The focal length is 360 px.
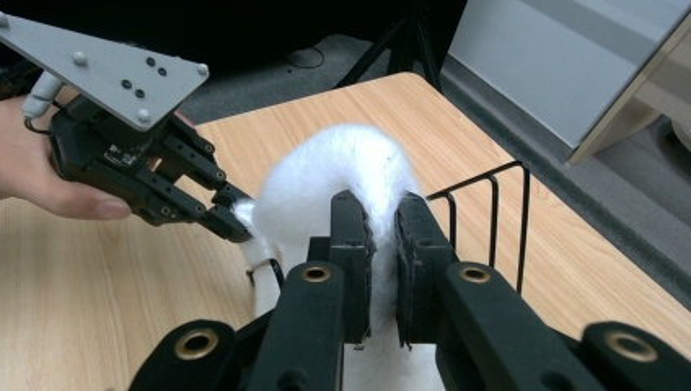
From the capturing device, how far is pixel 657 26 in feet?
3.264

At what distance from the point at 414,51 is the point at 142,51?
1419mm

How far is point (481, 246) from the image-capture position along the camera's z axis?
1.245ft

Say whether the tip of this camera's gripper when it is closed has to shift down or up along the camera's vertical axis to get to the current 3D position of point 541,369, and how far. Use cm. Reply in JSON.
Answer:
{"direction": "down", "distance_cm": 1.7}

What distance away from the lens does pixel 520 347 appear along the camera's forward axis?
51 millimetres

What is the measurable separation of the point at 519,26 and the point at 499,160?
1139 mm

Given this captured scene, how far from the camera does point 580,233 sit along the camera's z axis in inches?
15.90

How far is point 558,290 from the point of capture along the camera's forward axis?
35.5 centimetres

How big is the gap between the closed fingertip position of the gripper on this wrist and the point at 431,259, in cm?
3.8

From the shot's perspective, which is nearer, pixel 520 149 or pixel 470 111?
pixel 520 149

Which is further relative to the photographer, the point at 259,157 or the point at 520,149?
the point at 520,149

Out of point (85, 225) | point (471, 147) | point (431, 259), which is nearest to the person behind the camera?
point (431, 259)

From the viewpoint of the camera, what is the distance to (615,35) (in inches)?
42.66

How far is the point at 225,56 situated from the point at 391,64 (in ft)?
2.289

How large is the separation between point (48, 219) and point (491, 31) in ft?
5.153

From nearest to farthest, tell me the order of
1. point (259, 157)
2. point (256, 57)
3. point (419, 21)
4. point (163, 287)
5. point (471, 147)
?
point (163, 287), point (259, 157), point (471, 147), point (419, 21), point (256, 57)

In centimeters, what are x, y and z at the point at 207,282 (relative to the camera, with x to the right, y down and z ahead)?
(-12.6, 8.1, 32.6)

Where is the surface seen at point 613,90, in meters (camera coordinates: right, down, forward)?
(0.876, -0.342, 1.144)

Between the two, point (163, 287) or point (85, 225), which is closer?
point (163, 287)

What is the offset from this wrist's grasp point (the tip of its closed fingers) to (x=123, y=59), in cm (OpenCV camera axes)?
(-12.0, -7.4, 6.3)

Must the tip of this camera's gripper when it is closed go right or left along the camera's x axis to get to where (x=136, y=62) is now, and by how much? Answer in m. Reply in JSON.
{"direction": "left", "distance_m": 0.115}

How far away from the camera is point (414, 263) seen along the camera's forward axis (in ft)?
0.252

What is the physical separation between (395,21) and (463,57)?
15.91 inches

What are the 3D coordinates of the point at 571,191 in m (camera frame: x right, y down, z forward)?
(0.821, -0.014, 1.276)

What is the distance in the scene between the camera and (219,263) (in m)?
0.339

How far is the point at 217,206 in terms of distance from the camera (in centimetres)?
25.6

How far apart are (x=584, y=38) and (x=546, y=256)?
44.44 inches
